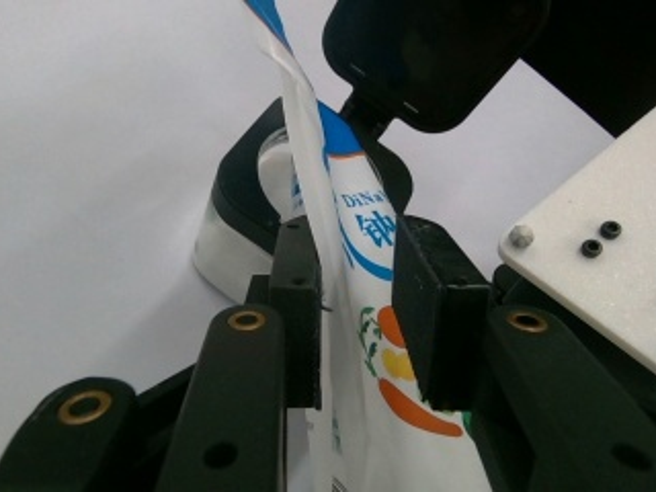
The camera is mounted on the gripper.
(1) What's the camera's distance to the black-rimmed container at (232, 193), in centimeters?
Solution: Somewhere near 16.4 centimeters.
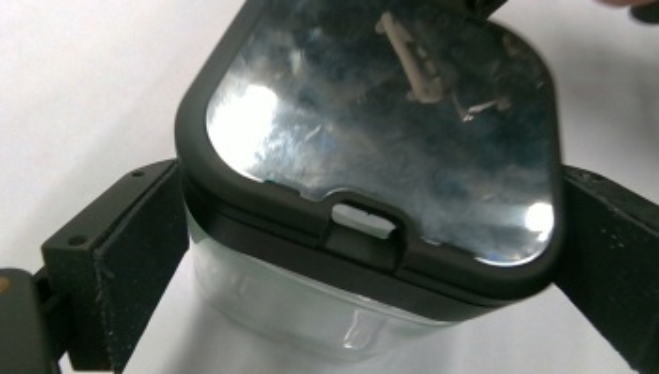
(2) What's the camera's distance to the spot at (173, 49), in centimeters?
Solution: Somewhere near 19.0 centimeters.
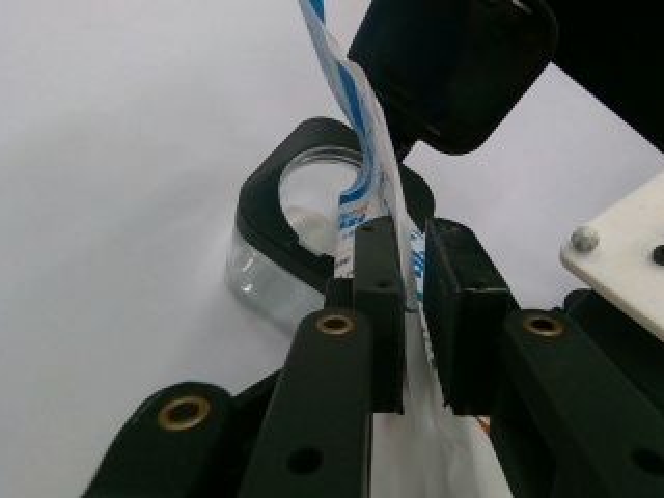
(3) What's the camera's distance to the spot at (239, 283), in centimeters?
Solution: Somewhere near 22.8 centimeters.
